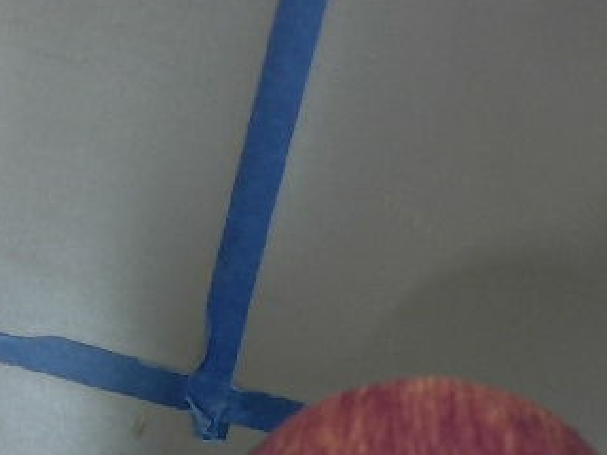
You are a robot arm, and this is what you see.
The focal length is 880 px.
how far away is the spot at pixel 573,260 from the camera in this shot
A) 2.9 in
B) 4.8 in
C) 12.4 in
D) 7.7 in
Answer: D)
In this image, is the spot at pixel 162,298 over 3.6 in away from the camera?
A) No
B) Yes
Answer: B)
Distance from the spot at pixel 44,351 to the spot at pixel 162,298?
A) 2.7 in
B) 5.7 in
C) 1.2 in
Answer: C)
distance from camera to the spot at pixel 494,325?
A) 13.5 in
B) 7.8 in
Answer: B)
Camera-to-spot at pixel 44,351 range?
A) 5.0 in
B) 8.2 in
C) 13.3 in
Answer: B)
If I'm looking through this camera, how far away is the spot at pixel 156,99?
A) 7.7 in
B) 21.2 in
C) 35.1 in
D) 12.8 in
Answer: A)
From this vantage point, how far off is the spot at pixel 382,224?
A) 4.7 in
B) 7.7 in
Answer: B)
